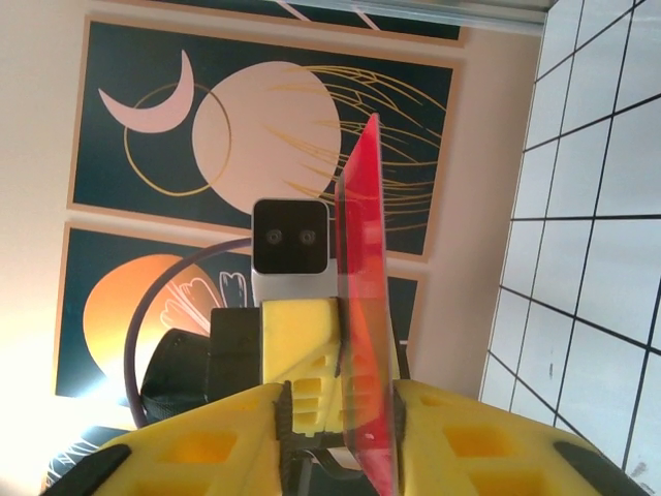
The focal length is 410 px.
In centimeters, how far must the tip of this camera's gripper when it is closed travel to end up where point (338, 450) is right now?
10.3

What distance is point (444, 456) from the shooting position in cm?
6.0

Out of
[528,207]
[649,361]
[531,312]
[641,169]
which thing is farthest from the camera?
[528,207]

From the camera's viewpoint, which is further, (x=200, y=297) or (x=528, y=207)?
(x=200, y=297)

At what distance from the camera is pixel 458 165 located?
2.149 feet

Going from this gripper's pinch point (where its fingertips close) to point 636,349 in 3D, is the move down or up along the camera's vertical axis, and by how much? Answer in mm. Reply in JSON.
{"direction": "down", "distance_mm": 42}

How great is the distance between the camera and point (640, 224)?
331mm

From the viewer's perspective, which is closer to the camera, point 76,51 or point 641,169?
point 641,169

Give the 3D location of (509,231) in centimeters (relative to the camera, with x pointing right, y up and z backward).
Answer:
(26.5, 3.0, -59.9)

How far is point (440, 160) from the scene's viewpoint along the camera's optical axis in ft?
2.159

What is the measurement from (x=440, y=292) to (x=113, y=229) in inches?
22.27

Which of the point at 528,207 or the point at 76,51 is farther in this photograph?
the point at 76,51

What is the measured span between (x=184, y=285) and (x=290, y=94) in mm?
367

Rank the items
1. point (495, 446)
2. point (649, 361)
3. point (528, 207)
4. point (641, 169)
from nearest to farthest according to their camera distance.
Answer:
point (495, 446)
point (649, 361)
point (641, 169)
point (528, 207)

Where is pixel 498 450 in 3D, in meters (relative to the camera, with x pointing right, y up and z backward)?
(0.028, -0.032, -0.066)

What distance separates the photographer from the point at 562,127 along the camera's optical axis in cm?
48.5

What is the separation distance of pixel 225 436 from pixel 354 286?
0.165 ft

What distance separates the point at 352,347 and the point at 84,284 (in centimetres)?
73.8

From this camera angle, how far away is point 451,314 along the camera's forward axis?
667 millimetres

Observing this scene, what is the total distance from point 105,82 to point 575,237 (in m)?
0.737

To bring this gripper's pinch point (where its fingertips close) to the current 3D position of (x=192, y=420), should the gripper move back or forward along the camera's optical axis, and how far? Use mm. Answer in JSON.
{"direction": "back", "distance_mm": 21}

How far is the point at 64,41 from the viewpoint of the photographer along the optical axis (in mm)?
681

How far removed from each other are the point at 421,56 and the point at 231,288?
1.612ft

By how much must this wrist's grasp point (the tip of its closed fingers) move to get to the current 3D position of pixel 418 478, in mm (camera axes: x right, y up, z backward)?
(11, 1, 34)

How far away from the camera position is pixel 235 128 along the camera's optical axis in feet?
2.218

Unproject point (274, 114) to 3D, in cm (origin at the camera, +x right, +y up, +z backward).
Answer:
(-9.2, 22.8, -67.2)

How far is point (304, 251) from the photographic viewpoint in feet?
0.733
